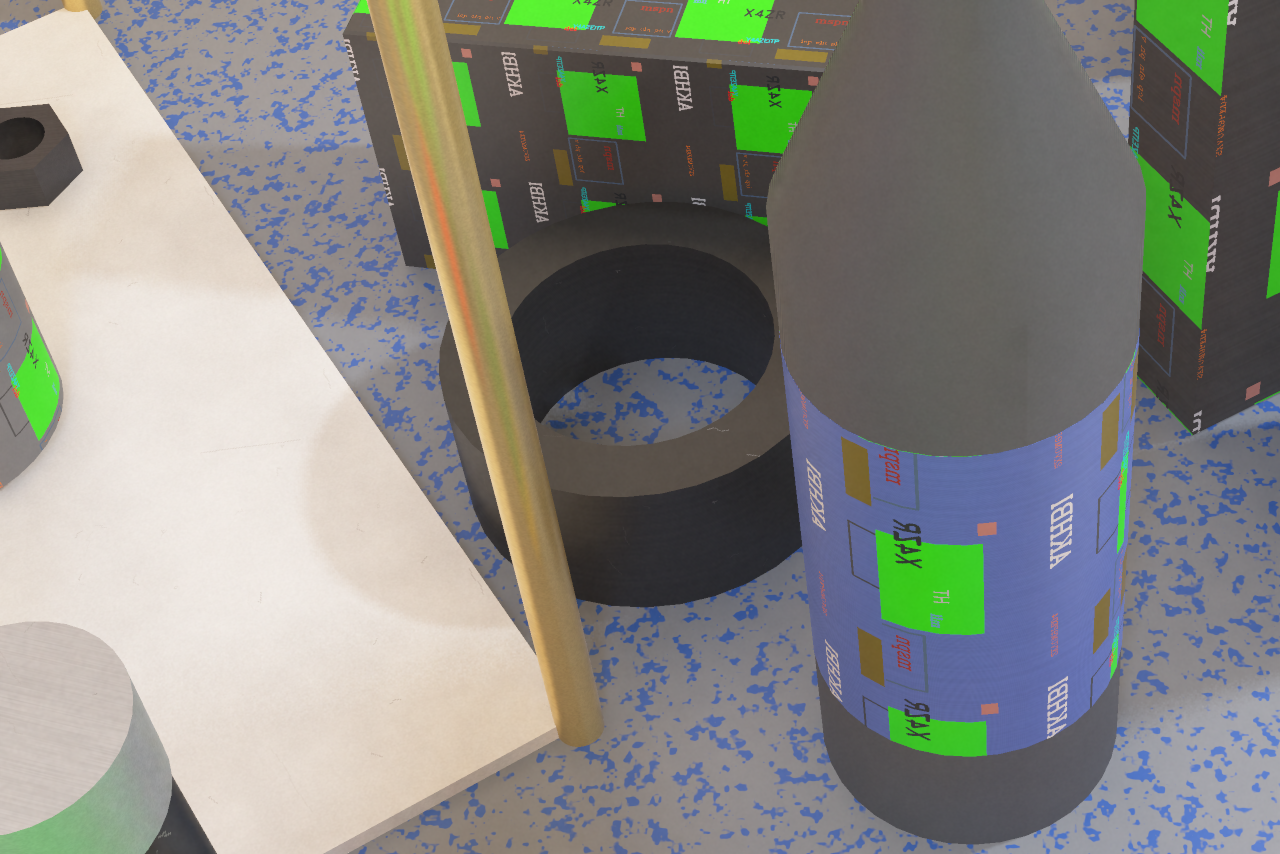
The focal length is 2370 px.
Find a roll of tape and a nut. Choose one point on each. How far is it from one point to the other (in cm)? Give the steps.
Roll of tape: at (626, 312), depth ≈ 69.8 cm
Nut: at (34, 157), depth ≈ 77.6 cm
Difference in the image plane ≈ 20.2 cm
Depth difference = 77.6 − 69.8 = 7.8 cm
Straight-line distance = √(difference in the image plane² + depth difference²) = √(20.2² + 7.8²) = 21.7 cm
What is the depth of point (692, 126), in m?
0.674
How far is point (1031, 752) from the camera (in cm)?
56.4
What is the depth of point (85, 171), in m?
0.795
